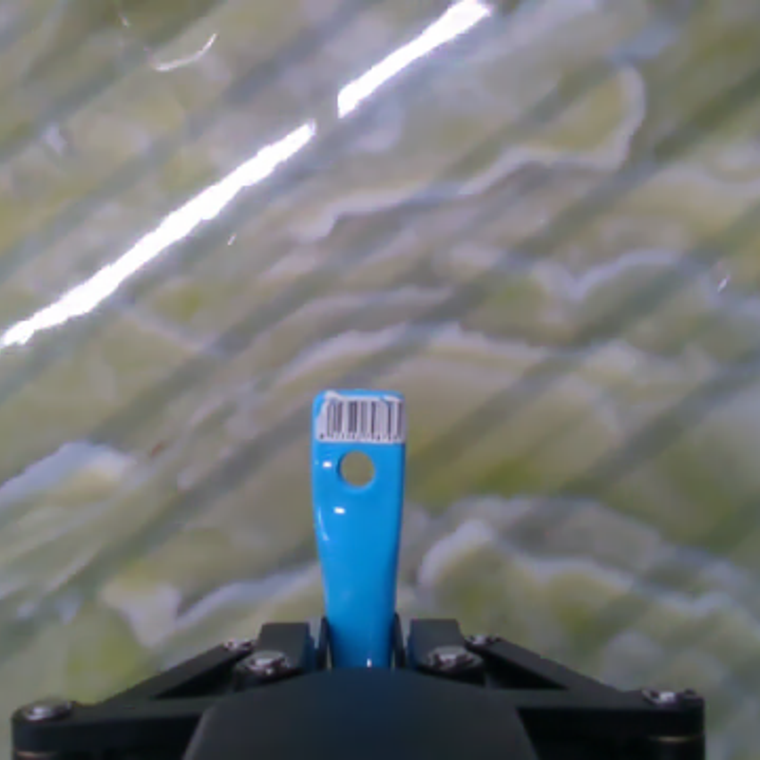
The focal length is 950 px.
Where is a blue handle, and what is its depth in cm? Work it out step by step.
Location: (355, 414)
Edge pixels: (315, 528), (400, 528)
Span in pixels = 400 - 315 = 85 px
True span ≈ 1.4 cm
Distance from the camera = focal length · true span / span in pixels = 950 · 1.4 / 85 = 15.6 cm
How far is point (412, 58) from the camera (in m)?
0.366
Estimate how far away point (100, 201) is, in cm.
36.9
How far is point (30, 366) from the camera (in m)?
0.361
